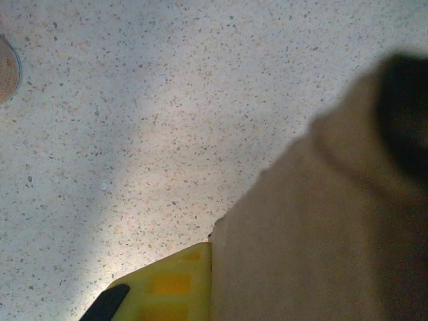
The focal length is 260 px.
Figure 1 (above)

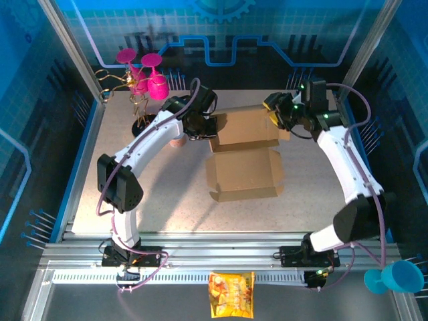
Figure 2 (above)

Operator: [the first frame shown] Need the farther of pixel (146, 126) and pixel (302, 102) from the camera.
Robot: pixel (302, 102)
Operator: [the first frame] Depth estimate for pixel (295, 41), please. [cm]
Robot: 30.0
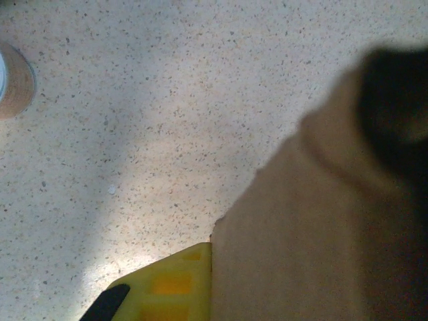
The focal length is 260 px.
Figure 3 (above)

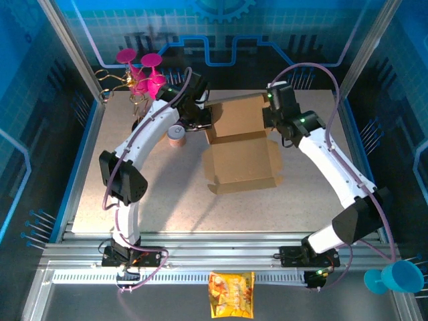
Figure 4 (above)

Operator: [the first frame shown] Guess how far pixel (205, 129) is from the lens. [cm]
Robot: 28.1
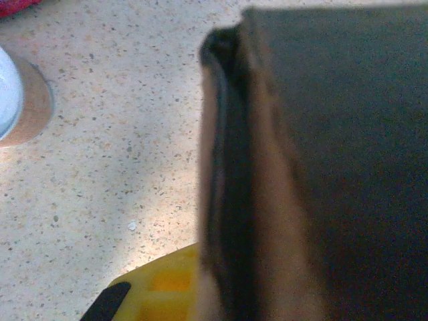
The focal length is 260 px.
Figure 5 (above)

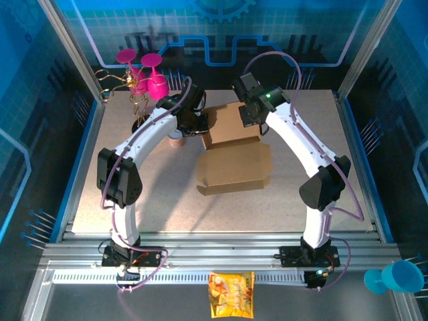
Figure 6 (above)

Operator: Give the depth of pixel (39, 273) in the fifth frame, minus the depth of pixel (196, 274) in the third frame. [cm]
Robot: 15.3
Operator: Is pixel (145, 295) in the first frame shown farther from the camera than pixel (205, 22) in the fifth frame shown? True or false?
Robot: False
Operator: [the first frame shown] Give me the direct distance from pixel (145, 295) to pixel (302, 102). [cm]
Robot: 29.6
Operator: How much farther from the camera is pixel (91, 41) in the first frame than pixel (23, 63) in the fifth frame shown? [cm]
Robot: 6.8
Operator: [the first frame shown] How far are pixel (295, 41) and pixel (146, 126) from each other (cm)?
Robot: 19.6
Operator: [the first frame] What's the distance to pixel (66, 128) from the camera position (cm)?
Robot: 24.2
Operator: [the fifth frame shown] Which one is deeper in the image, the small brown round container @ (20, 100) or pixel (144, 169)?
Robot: pixel (144, 169)
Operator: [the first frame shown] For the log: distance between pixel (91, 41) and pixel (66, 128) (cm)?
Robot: 8.5
